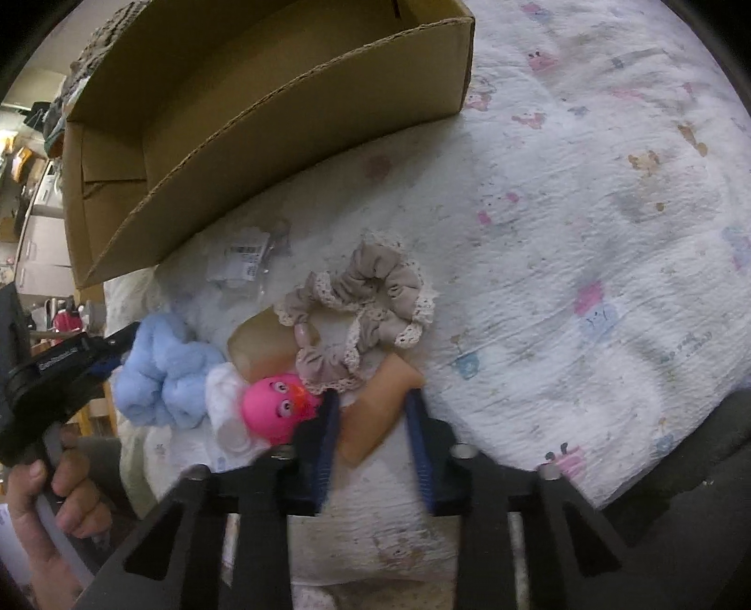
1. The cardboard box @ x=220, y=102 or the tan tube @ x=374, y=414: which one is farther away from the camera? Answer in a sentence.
My answer is the cardboard box.
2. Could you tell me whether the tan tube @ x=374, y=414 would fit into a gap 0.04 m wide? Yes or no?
Yes.
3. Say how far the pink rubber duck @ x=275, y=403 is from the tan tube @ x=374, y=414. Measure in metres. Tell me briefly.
About 0.043 m apart.
